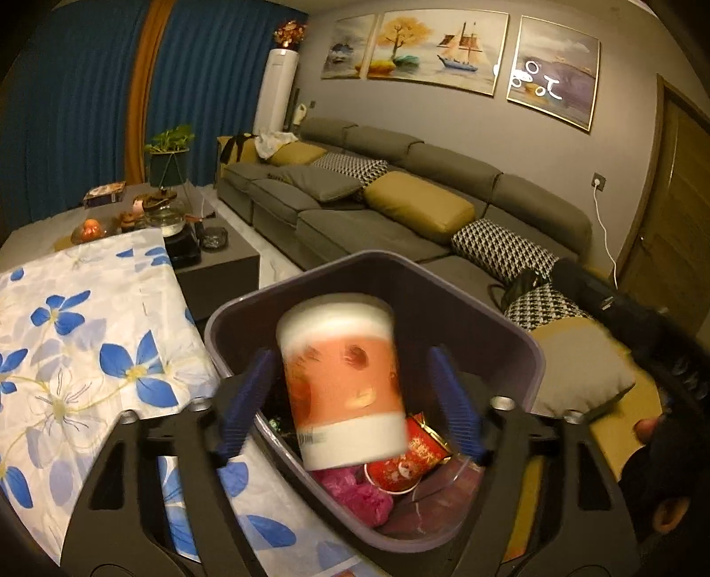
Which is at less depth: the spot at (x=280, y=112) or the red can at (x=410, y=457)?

the red can at (x=410, y=457)

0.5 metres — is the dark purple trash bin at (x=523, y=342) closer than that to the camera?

yes

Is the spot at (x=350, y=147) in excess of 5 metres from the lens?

no

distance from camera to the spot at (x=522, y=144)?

1.30 metres

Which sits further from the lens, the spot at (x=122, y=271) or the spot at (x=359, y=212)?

the spot at (x=359, y=212)

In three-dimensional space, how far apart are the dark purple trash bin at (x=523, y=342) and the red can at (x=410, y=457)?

0.15 metres

